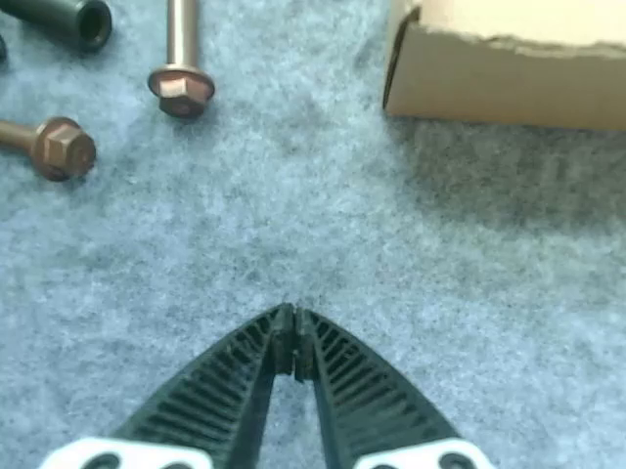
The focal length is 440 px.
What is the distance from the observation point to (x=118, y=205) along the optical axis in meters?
0.142

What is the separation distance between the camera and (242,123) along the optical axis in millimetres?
145

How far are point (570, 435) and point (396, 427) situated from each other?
7.9 cm

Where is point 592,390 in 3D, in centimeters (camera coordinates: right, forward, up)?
(8.0, 13.2, -4.7)

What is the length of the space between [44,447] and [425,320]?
12.1 centimetres

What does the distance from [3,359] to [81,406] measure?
30 millimetres

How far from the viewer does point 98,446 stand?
7.0 cm

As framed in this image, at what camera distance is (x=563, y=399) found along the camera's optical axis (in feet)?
0.433

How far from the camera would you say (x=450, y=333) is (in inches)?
5.30

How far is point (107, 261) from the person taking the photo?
0.457ft

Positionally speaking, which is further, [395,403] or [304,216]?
[304,216]

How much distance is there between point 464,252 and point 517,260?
1.7cm

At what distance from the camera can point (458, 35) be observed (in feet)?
0.312

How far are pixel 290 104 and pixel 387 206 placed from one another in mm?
47

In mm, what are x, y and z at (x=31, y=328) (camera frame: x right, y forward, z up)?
(-91, 137, -29)

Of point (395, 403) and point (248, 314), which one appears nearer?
point (395, 403)

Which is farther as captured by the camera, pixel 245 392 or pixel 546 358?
pixel 546 358

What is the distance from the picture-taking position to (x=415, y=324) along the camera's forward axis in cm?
13.5

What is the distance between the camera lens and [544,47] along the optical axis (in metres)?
0.096

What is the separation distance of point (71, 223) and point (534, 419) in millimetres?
155

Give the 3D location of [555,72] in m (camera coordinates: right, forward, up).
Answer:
(0.054, 0.104, 0.038)
